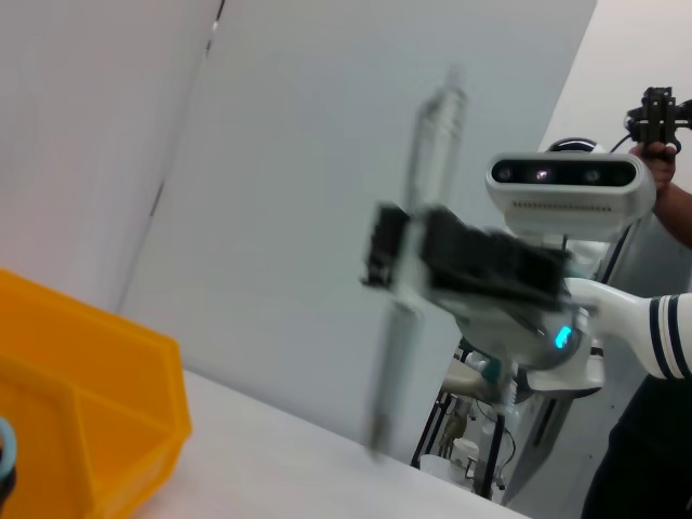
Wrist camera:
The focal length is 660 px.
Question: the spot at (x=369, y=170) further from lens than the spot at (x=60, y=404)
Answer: Yes

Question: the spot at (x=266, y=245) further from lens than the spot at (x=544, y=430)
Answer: No

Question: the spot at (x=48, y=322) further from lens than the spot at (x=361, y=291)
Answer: No

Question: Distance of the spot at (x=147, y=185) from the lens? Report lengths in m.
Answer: Approx. 0.756 metres

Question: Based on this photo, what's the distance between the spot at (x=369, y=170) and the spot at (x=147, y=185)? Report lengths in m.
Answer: Approx. 0.254 metres

